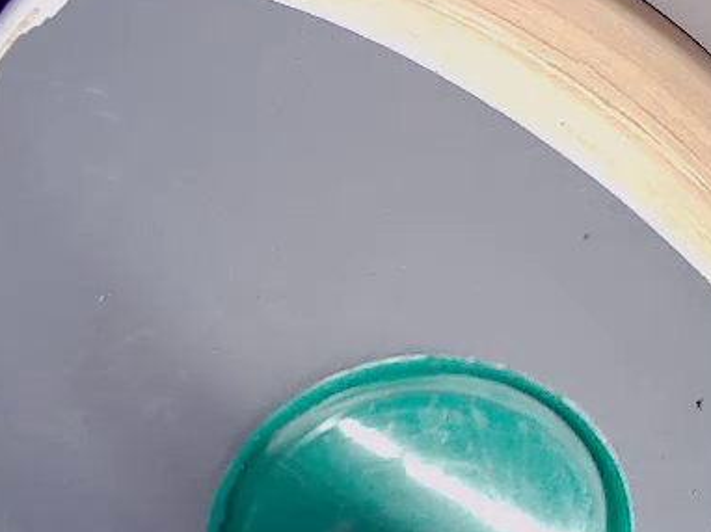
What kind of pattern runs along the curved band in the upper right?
Wood grain lines
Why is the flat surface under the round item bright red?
It isn't red; it's grey
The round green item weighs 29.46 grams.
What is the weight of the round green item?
29.46 grams
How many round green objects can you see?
One
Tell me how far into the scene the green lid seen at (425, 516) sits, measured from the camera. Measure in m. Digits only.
0.088
